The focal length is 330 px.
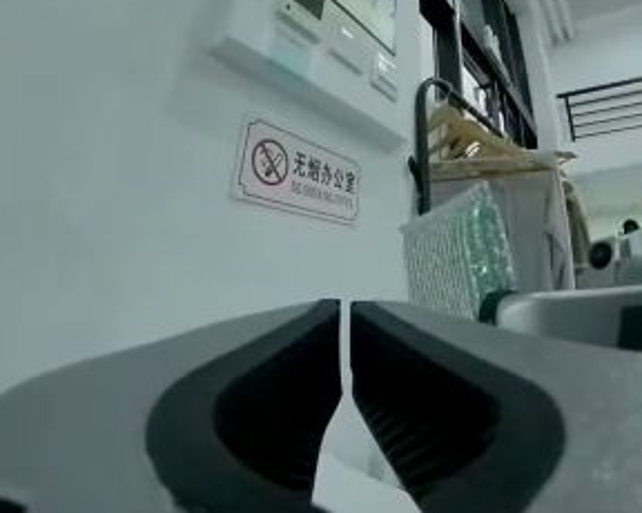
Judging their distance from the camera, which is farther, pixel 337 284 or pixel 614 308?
pixel 337 284

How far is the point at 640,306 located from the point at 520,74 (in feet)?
17.49

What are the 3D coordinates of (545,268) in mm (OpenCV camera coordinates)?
(581, 65, 810)

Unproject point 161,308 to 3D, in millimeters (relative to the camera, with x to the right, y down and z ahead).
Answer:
(-170, 63, 365)

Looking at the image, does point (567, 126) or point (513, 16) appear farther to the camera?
point (567, 126)

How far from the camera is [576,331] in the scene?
4.10 inches

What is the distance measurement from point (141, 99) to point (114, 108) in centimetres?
3.3

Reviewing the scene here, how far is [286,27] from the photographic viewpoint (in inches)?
15.41

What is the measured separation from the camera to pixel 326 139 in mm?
533

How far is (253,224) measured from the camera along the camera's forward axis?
44.4 centimetres

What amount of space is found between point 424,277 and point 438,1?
211.2cm

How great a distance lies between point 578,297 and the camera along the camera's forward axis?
104 millimetres

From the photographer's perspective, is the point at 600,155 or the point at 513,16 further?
the point at 600,155

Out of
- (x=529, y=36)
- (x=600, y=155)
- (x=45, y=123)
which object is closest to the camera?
(x=45, y=123)

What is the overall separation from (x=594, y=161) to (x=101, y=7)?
650.3 cm

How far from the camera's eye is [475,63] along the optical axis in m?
2.07

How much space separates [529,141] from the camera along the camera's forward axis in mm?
3677

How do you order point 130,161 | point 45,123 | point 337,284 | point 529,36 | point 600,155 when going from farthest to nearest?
point 600,155, point 529,36, point 337,284, point 130,161, point 45,123

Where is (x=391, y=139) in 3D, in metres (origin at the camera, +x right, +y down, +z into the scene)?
(0.138, -0.224, 0.620)

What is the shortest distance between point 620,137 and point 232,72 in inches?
256.91

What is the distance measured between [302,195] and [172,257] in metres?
0.21

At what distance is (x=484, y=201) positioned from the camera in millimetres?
126

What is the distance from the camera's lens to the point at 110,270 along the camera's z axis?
0.32m
